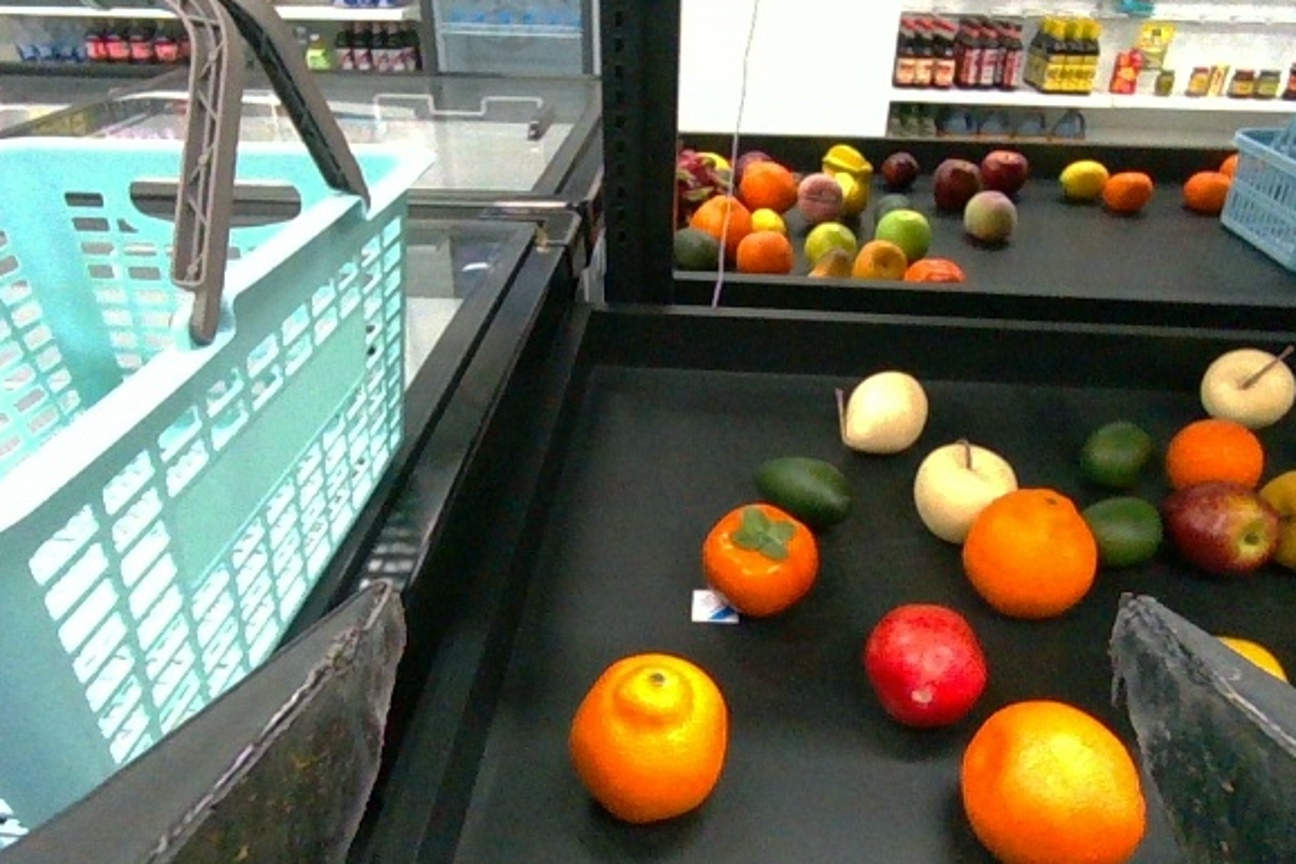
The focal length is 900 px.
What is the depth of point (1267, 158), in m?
1.336
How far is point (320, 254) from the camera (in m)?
0.392
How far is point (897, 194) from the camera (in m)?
1.562
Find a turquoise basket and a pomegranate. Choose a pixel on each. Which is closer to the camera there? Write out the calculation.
Turquoise basket: at (165, 400), depth ≈ 27.9 cm
Pomegranate: at (928, 663), depth ≈ 55.6 cm
Comparison: 27.9 < 55.6
Answer: turquoise basket
